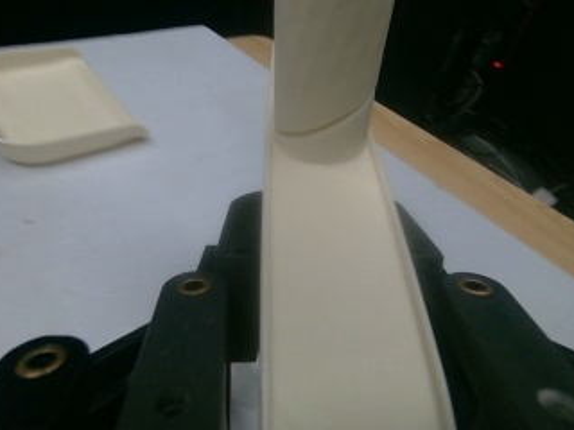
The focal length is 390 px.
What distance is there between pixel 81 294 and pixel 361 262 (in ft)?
0.580

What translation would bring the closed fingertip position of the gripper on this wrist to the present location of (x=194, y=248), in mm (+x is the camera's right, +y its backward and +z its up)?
(-63, -123, -14)

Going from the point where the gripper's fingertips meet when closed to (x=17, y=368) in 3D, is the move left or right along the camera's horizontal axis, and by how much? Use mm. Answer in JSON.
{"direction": "left", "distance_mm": 47}

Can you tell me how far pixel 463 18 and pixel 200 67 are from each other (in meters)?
1.355

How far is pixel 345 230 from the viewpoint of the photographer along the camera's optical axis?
85 millimetres

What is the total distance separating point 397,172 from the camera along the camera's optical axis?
32.2 cm

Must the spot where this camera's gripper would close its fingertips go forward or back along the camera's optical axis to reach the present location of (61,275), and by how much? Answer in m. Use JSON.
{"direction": "forward", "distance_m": 0.097}

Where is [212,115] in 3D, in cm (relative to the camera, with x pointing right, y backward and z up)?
(-6.8, -35.3, 9.1)

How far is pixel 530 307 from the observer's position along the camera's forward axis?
0.767 ft

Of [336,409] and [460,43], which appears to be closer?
[336,409]

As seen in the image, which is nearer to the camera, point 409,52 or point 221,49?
point 221,49

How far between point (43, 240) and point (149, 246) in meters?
0.061

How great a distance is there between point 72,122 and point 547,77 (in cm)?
171.5

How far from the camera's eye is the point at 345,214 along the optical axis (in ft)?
0.289

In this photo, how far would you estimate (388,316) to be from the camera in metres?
0.071

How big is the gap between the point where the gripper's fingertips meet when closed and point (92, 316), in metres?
0.140

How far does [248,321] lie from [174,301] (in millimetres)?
16

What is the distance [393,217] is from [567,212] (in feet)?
5.612

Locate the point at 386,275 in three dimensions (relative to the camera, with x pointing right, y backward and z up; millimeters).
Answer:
(19, -77, -12)

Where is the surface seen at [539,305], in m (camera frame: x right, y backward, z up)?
(0.151, -0.235, -0.055)

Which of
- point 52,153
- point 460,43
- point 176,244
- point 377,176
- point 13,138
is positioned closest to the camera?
point 377,176

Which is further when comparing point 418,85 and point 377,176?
point 418,85

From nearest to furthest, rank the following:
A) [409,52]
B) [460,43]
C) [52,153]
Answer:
[52,153]
[409,52]
[460,43]

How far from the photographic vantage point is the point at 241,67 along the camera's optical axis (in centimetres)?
44.0

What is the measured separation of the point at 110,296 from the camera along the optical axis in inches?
8.00

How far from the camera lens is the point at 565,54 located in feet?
4.654

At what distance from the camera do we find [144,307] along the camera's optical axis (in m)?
0.201
